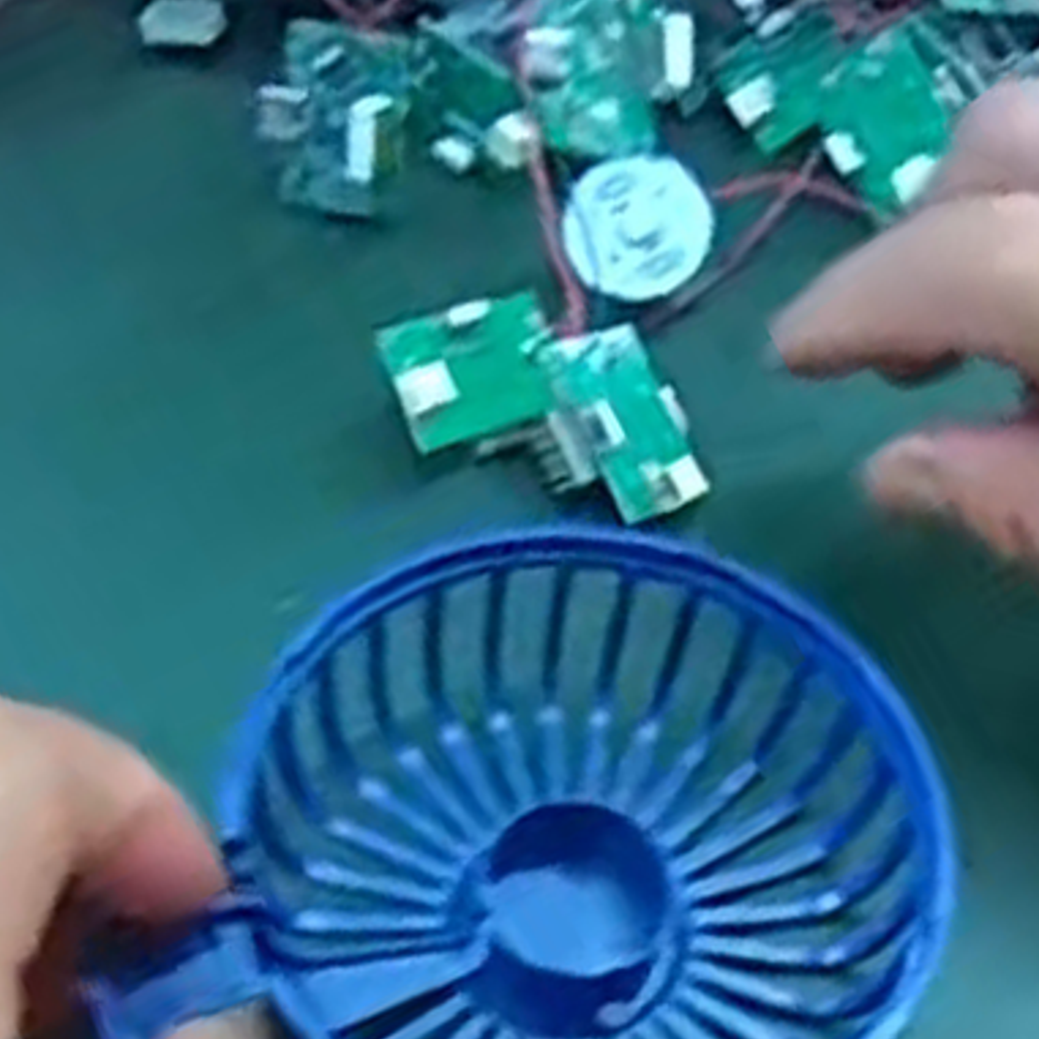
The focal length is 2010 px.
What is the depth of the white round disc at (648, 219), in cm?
33.1
